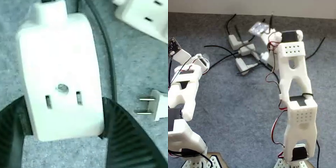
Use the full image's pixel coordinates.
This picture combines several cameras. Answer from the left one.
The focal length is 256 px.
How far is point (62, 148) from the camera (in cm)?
22.1
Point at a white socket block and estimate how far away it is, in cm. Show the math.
Position in the image: (59, 75)
Edges: (48, 2), (70, 137)
Span in pixels = √((70 − 48)² + (137 − 2)²) = 137 px
Physical span ≈ 5.8 cm
Depth = focal length × physical span / span in pixels = 256 × 5.8 / 137 = 10.8 cm
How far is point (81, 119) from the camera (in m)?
0.109
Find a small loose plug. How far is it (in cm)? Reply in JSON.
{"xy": [163, 105], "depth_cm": 20.9}
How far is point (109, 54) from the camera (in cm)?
19.8
